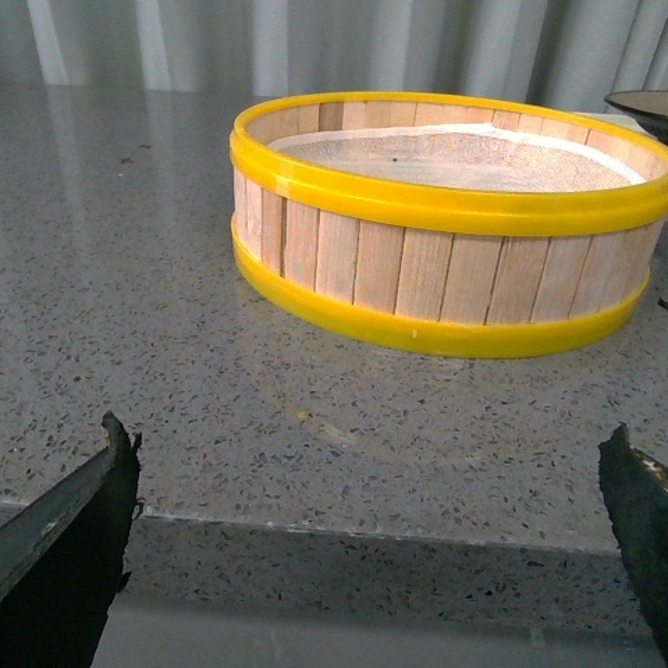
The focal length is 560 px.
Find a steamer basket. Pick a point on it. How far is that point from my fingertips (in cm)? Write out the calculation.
Where the fingertips would meet: pixel (362, 459), depth ≈ 10.2 cm
Steamer basket: pixel (436, 270), depth ≈ 20.9 cm
Forward = object depth − fingertip depth = 20.9 − 10.2 = 10.7 cm
Right of the fingertips ≈ 3.7 cm
Down from the fingertips ≈ -4.8 cm
Total distance = √(forward² + right² + down²) = √(10.7² + 3.7² + (-4.8)²) = 12.3 cm
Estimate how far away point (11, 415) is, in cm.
18.7
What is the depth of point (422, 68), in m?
0.707
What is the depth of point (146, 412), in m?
0.191
